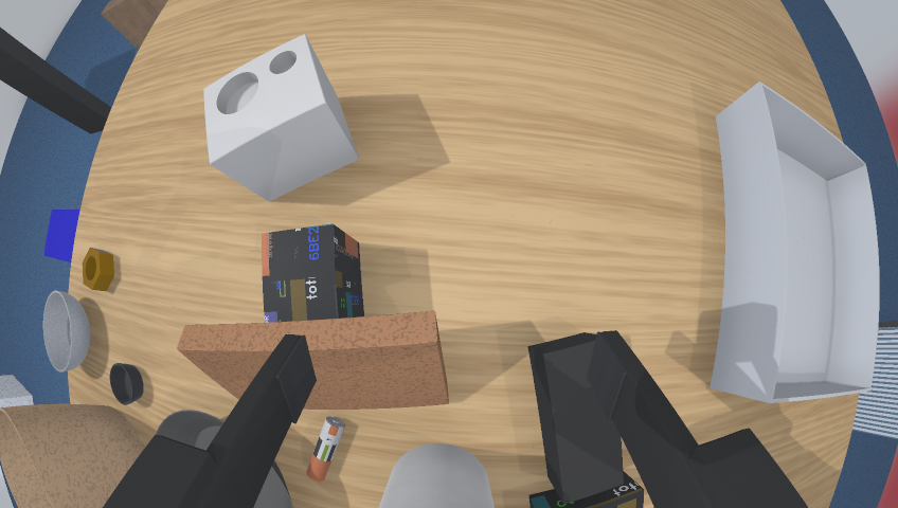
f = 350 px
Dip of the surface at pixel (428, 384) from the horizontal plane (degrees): 55 degrees
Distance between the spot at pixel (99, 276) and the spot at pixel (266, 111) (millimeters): 258 mm
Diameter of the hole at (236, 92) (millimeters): 32 mm
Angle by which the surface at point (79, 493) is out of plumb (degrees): 3 degrees
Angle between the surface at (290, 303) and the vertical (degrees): 90 degrees
